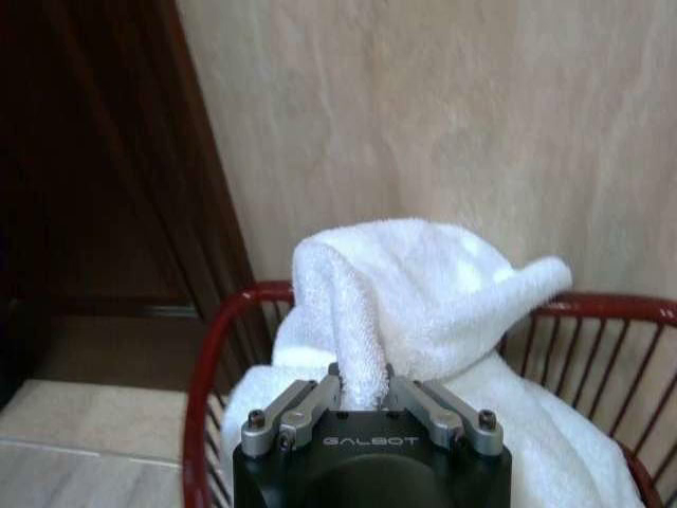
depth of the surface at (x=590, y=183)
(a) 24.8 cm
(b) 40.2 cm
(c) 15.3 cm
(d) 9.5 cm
a
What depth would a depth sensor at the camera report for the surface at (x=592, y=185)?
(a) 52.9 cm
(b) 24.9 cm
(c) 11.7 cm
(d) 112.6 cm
b
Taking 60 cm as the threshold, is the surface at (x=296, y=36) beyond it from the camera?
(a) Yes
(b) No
b
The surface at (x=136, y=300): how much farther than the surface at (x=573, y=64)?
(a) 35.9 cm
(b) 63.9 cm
a
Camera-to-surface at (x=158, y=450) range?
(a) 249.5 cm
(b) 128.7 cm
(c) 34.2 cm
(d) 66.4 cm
d
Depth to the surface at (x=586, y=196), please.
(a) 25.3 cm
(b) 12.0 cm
a
